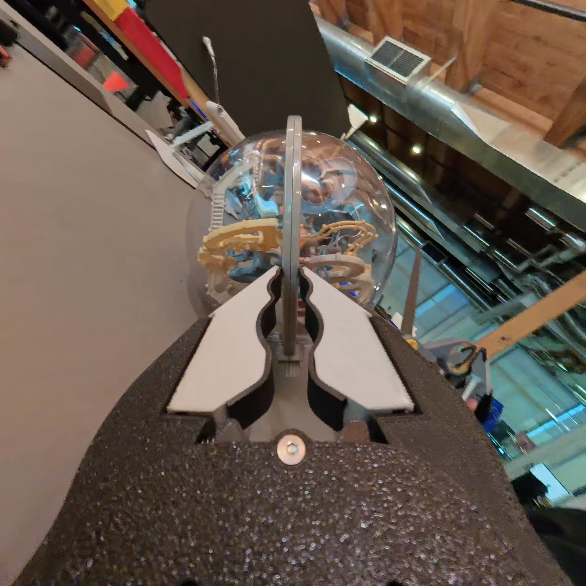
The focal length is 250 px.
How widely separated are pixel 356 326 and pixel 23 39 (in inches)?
22.98

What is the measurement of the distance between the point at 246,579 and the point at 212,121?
562 millimetres

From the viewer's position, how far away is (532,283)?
3.392m

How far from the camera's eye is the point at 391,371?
0.241ft

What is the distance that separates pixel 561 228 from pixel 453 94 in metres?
1.717

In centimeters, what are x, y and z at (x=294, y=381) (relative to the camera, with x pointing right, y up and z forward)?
(0.2, -10.2, 28.1)

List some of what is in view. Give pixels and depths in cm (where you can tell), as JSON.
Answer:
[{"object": "grey tabletop", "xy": [79, 253], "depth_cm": 16.3}, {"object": "grey ring", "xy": [292, 206]}, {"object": "clear plastic maze ball", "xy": [342, 196]}, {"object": "black panel", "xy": [253, 63], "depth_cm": 45.2}]

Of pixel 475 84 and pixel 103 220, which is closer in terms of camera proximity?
pixel 103 220

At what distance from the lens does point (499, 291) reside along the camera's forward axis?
484.6cm

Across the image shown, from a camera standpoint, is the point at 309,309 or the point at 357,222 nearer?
the point at 309,309

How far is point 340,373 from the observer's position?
0.073 m

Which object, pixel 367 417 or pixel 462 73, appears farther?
pixel 462 73

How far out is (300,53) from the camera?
0.507 meters

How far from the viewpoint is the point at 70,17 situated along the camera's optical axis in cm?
112.2

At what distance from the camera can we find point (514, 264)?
3794 mm

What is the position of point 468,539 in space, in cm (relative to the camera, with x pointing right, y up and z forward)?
(2.9, -4.1, 4.1)

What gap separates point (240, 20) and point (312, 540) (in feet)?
2.056

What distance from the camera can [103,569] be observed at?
0.123 ft
